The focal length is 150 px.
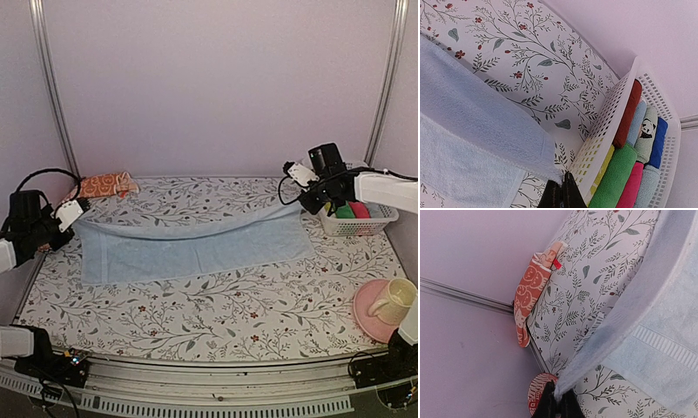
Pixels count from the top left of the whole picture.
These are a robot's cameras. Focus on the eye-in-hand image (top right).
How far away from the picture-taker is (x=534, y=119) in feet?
0.775

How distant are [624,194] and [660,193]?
0.390ft

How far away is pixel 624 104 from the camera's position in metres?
0.192

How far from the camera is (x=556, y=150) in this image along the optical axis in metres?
0.243

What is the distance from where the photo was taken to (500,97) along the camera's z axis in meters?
0.205

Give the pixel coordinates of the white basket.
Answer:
(606, 130)

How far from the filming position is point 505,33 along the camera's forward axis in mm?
241

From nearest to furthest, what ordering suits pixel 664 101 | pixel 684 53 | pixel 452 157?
pixel 452 157, pixel 684 53, pixel 664 101

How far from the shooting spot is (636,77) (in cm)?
29.1

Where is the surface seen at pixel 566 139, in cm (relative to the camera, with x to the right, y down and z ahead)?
(1.2, 6.5, 25.7)

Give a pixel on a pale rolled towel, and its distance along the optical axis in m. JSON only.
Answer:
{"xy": [645, 147], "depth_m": 0.264}

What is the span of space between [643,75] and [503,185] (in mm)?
338

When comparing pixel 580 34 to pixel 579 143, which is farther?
pixel 580 34

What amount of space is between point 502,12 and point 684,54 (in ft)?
1.303

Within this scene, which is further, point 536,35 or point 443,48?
point 536,35

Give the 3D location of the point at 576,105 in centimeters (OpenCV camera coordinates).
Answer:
(3.1, 0.4, 28.2)

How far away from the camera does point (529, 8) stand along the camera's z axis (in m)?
0.280

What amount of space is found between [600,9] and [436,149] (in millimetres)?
398

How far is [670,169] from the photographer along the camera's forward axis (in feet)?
0.859
